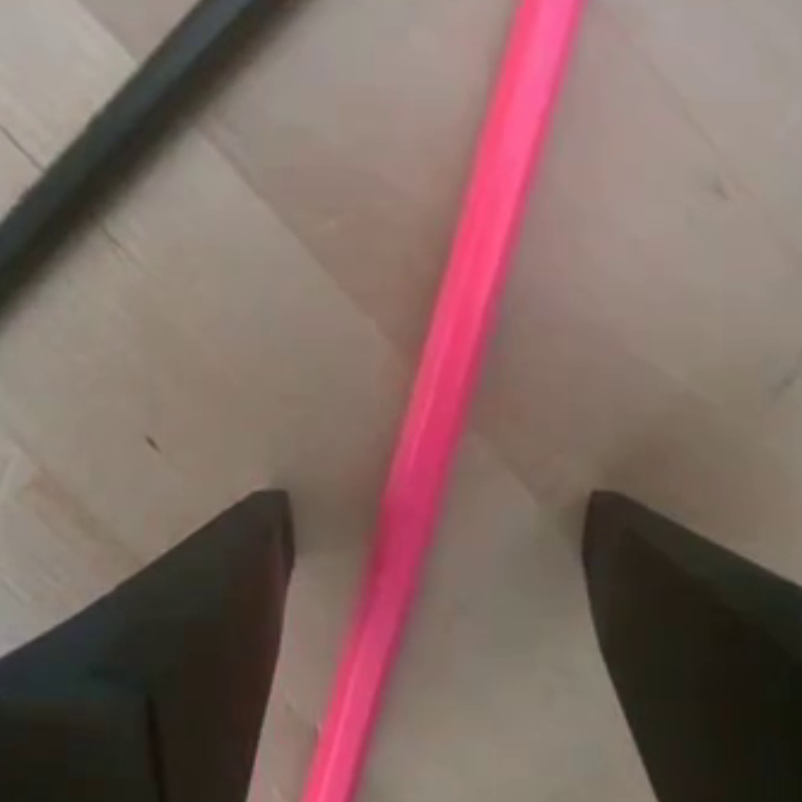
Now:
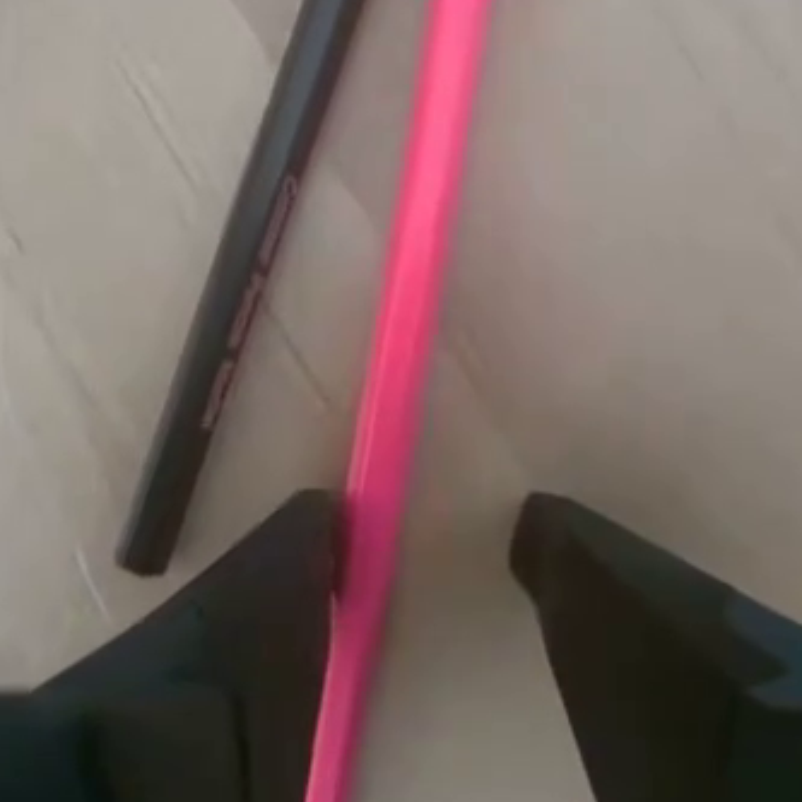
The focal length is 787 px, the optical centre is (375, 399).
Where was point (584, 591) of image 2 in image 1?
on the gripper
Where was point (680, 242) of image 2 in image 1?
out of view
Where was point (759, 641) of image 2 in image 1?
on the gripper
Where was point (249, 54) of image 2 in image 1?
out of view
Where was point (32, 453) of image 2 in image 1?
out of view
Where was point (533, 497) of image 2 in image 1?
on the gripper
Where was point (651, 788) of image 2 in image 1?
on the gripper
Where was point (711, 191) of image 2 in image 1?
out of view
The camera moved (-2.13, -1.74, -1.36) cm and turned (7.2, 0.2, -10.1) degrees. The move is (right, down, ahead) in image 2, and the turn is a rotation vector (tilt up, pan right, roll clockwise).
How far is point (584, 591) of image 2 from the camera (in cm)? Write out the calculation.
In image 1: it moves with the camera, so can't triangulate
Depth by eye ≈ 8.9 cm
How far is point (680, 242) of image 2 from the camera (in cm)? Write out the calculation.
In image 1: out of view, so can't triangulate
Depth by eye ≈ 10.3 cm
